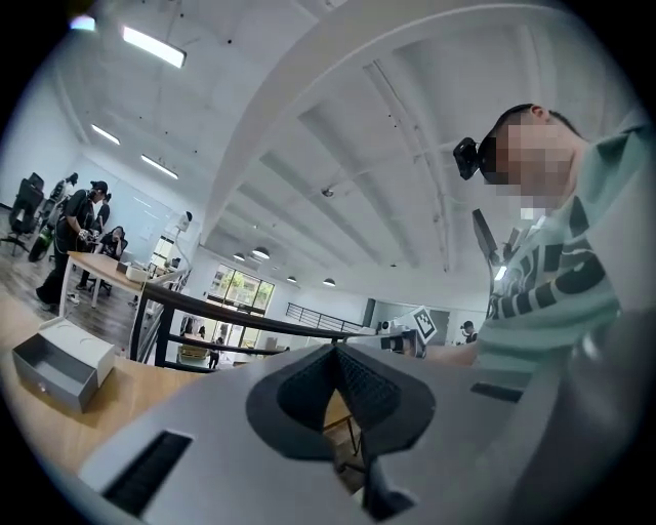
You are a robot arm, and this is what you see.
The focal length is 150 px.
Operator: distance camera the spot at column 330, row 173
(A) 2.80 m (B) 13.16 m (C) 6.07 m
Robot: A
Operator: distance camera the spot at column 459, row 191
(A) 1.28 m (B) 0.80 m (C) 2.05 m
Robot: C
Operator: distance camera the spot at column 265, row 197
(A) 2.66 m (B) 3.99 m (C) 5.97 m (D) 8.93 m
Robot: B
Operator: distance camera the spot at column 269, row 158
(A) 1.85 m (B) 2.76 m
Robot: B
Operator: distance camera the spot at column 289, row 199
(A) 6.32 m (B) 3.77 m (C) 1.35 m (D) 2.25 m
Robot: B
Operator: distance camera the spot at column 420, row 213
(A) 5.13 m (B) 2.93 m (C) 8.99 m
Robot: B
